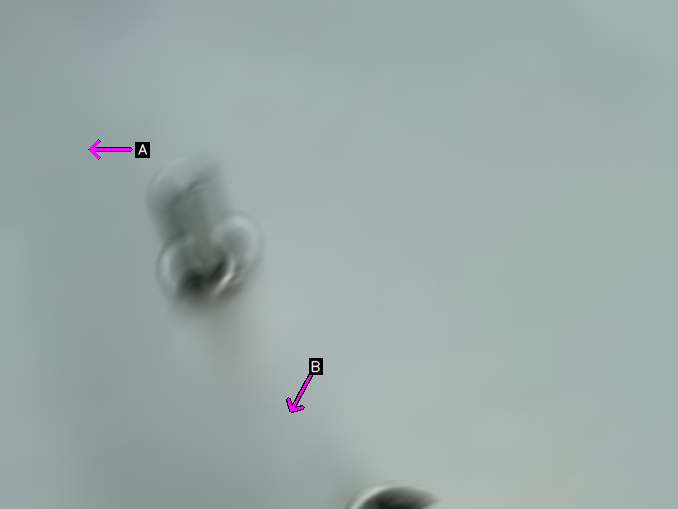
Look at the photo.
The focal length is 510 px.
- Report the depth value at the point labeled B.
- 19.7 cm
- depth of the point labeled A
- 26.7 cm
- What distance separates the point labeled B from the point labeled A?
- 18.8 cm
